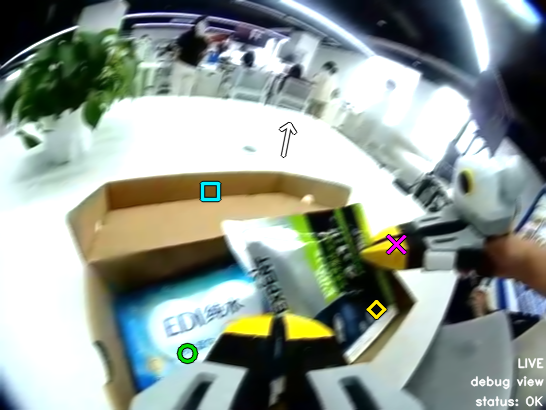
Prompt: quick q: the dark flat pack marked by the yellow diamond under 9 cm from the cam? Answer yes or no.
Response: no

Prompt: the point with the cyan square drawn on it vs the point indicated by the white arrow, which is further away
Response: the point indicated by the white arrow

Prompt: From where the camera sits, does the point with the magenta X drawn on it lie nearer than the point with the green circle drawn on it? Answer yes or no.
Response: no

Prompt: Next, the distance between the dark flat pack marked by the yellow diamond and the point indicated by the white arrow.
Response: approximately 84.1 cm

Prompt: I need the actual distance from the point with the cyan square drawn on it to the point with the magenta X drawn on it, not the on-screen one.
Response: approximately 26.1 cm

